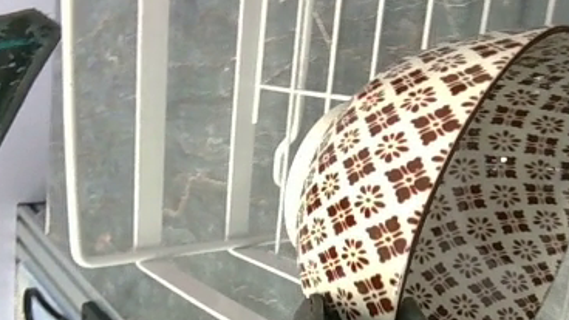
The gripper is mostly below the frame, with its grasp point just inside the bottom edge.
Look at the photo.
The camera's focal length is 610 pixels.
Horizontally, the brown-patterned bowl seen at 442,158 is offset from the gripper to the right.
